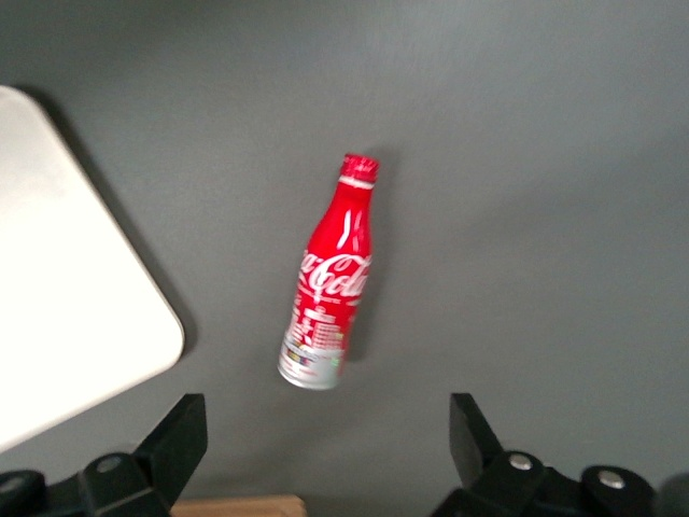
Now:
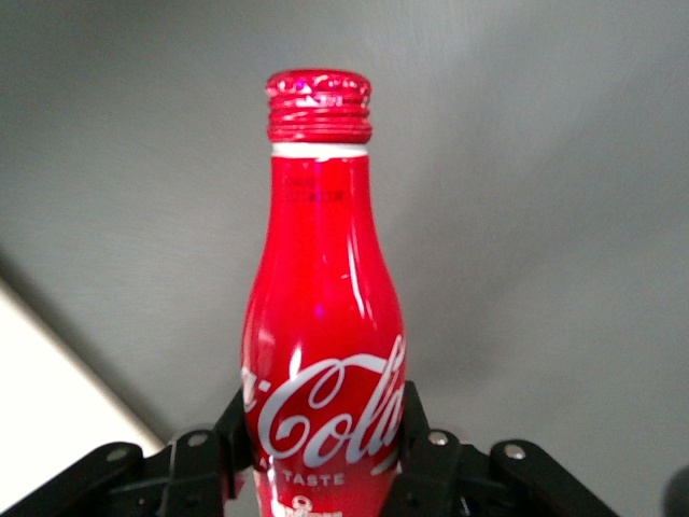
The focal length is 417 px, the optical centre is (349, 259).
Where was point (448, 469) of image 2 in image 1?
on the gripper
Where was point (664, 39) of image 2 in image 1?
[579, 68]
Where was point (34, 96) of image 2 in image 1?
[121, 33]
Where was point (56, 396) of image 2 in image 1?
[98, 259]
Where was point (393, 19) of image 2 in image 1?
[387, 21]
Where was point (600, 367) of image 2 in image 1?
[501, 304]
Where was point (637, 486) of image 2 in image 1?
[516, 399]
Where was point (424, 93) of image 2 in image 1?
[402, 78]
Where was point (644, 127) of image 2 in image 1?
[557, 130]
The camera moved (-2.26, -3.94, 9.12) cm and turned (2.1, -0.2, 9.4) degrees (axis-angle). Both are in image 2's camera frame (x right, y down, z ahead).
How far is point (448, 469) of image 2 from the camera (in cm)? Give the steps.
Match in image 1: it moves with the camera, so can't triangulate
Estimated depth: about 9.2 cm
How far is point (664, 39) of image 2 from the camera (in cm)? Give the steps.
Match in image 1: (579, 68)
Lens distortion: small
Corrected for the turn = (579, 68) rotated by (-2.1, 0.2, -9.4) degrees = (544, 52)
Parallax in x = 544 - 664 = -120 px
Pixels from centre = 544 - 349 = 195 px
Depth = (focal length * move right - pixels from centre * move ahead) / parallax = (417 * (-2.26) - 195 * 9.12) / (-120) = (-942.42 - 1778.4) / (-120) = -2720.82 / (-120) = 22.7 cm
